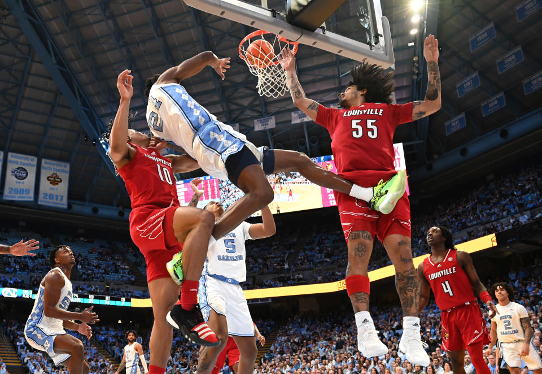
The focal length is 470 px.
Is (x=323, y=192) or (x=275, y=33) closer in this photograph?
(x=275, y=33)

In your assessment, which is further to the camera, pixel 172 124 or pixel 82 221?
pixel 82 221

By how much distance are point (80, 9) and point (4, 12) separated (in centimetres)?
321

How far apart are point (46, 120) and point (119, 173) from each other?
76.7ft

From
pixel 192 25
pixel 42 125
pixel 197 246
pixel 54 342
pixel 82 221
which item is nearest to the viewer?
pixel 197 246

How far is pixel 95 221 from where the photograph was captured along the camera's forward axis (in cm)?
3177

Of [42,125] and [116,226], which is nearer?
[42,125]

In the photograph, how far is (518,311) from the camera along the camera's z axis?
733 centimetres

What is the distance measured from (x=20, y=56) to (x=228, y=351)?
20.7m

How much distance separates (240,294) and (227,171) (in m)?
2.69

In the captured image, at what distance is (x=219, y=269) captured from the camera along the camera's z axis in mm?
6043

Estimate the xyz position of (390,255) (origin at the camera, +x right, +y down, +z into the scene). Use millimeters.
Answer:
(1073, 611, 4230)

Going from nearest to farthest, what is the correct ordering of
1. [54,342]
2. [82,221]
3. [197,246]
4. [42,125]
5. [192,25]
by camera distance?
[197,246], [54,342], [192,25], [42,125], [82,221]

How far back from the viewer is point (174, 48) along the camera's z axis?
858 inches

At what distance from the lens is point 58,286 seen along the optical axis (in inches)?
233

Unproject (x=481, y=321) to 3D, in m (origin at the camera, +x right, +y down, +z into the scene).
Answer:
(2.54, 1.62, 5.68)

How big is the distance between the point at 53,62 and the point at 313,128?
13.4 m

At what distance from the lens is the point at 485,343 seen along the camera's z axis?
18.9 ft

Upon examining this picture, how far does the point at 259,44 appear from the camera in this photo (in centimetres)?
1041

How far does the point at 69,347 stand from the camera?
5.58 meters

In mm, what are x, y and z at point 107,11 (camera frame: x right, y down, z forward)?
(-6946, -7450, 20016)

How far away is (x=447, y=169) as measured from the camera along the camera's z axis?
25.9 m

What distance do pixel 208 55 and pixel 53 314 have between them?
3710 mm
